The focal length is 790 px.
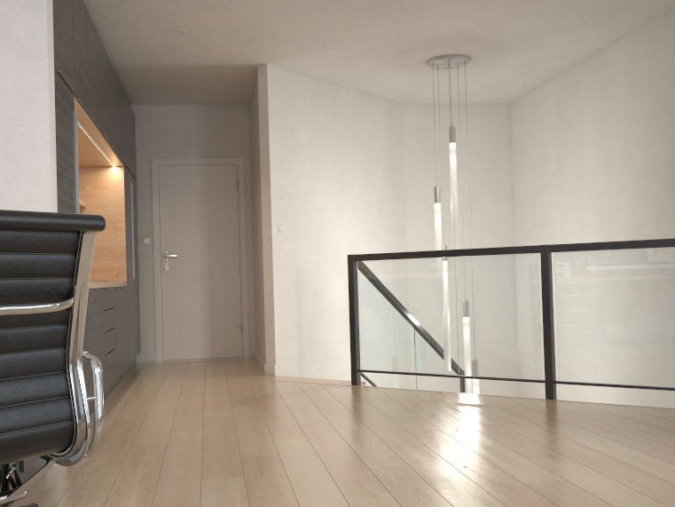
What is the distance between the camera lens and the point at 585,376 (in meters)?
5.03

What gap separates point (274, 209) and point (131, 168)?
176 cm

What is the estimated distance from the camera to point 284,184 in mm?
6949

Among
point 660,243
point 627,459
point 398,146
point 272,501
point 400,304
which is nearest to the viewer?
point 272,501

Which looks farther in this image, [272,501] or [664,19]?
[664,19]

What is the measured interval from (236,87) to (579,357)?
4.25 metres

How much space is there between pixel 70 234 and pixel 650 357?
398 cm

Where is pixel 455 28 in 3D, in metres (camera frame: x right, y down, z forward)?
(0.90, -1.71, 6.07)

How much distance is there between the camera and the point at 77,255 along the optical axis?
1.81m

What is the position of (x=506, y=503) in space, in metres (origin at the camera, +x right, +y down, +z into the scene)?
(0.61, 0.90, 2.86)

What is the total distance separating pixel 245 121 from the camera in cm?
838

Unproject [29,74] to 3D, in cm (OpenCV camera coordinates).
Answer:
(-144, -84, 364)

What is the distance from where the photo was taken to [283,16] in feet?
18.4

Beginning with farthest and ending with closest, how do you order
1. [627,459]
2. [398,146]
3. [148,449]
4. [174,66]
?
[398,146] > [174,66] > [148,449] > [627,459]

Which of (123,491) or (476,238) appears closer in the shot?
(123,491)

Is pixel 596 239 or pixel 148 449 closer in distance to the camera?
pixel 148 449

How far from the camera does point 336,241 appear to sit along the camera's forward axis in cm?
756

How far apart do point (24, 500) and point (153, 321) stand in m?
5.20

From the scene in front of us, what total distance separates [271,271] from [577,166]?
2963 mm

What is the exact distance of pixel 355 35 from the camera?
612 centimetres

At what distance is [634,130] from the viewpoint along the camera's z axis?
20.8 ft

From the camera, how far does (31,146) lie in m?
3.63

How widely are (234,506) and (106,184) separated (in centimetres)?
465
